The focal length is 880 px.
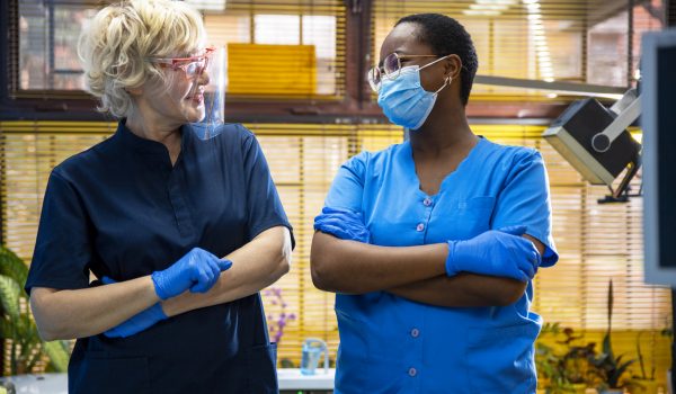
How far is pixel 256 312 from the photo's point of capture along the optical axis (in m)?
1.72

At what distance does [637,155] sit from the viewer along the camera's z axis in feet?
9.46

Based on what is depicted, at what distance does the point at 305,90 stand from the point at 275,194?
2.61 m

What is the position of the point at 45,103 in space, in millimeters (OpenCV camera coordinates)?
(-1391, -448, 4180)

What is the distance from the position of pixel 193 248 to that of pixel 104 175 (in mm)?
222

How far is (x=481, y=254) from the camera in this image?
156 centimetres

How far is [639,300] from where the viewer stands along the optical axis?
4367mm

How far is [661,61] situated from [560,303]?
11.9 feet

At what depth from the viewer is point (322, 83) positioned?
171 inches

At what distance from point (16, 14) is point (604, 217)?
3025 mm

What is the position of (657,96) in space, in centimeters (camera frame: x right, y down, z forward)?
(31, -10, 85)

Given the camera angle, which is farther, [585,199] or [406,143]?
[585,199]

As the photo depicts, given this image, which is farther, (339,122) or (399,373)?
(339,122)

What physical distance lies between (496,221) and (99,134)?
116 inches

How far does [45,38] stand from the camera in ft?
13.8

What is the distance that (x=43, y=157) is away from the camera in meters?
4.18

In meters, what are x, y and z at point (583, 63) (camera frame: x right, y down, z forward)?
(1.23, -0.67, 4.39)

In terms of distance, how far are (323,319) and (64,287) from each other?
2.79 meters

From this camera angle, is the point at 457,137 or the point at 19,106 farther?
the point at 19,106

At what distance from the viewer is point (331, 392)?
10.9ft

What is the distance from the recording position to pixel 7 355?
13.6 feet
